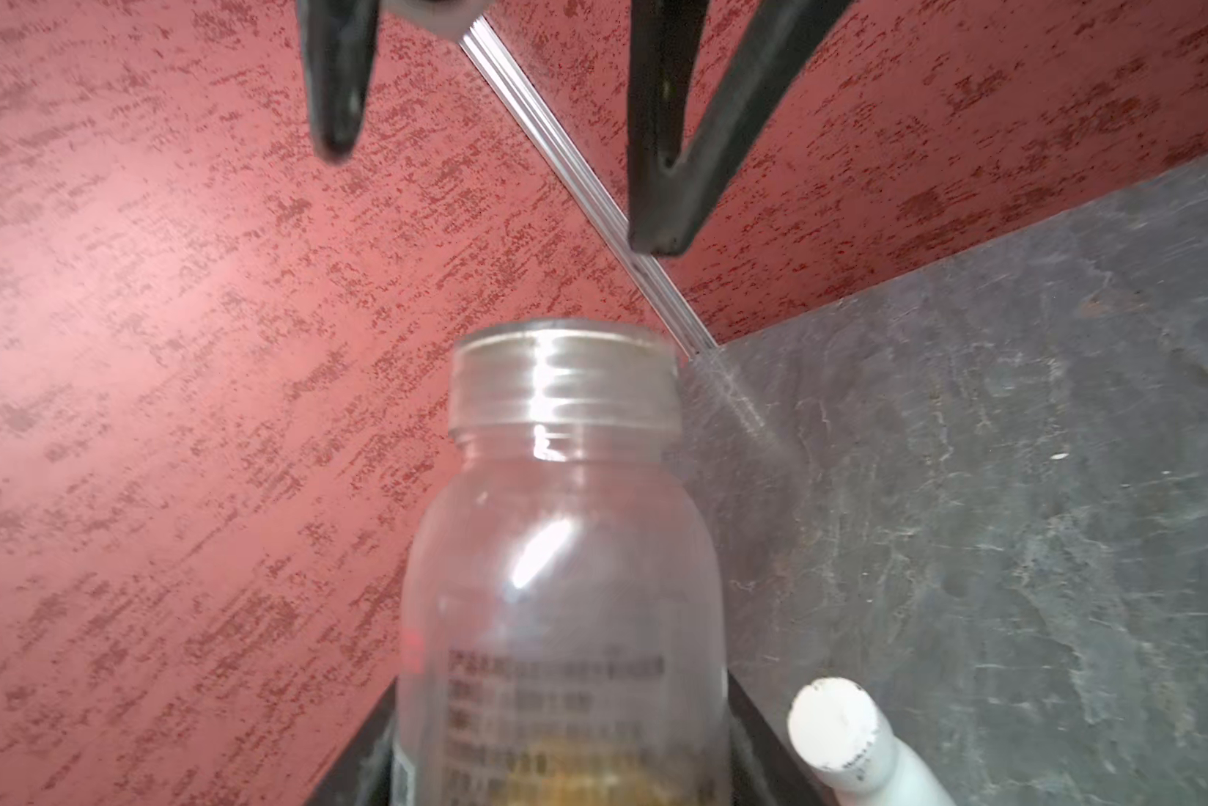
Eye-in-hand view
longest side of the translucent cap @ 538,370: 3 cm
